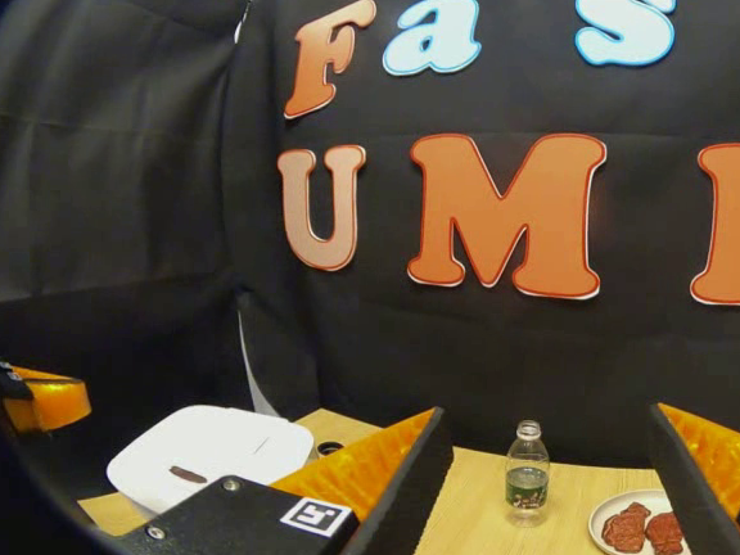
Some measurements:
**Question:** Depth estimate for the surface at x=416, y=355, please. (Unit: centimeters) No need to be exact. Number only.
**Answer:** 79

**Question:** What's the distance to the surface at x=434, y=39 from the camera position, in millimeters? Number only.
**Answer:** 652

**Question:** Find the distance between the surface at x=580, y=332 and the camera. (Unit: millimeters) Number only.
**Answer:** 593

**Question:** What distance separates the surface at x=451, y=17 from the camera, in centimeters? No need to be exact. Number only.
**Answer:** 63

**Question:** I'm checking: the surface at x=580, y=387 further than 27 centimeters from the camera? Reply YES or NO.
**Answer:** YES

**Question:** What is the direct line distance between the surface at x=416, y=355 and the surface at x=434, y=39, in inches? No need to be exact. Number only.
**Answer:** 27

